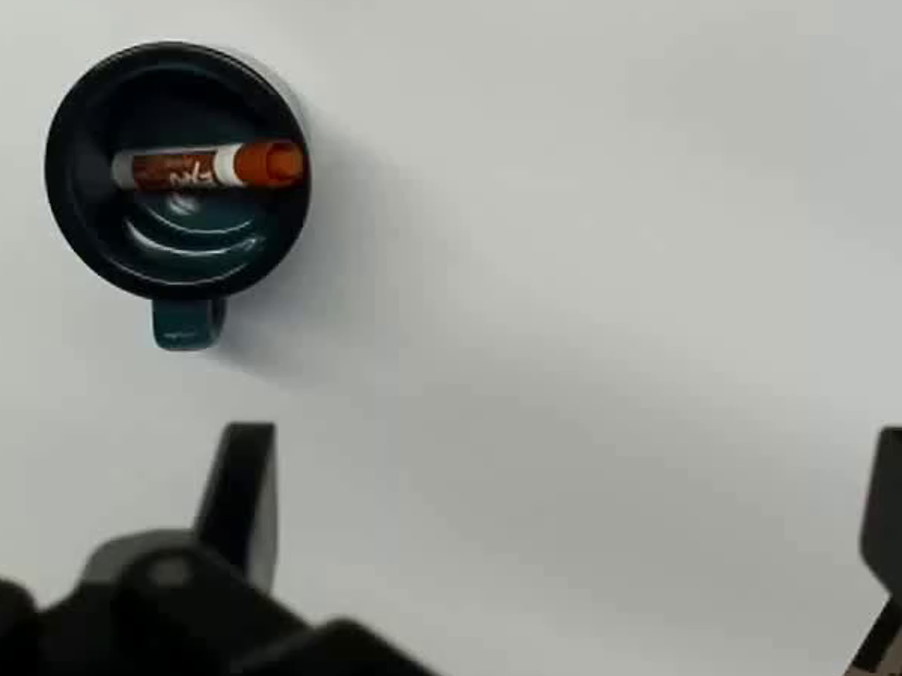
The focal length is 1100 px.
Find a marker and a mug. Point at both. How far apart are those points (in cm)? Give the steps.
Marker: pixel (261, 164), depth ≈ 41.6 cm
Mug: pixel (179, 247), depth ≈ 49.7 cm
Gap across the image ≈ 5.0 cm
Depth gap = 49.7 - 41.6 = 8.1 cm
Total distance = sqrt(gap across the image^2 + depth gap^2) = sqrt(5.0^2 + 8.1^2) = 9.5 cm
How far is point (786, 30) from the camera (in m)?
0.50
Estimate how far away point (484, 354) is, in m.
0.55
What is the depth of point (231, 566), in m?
0.12
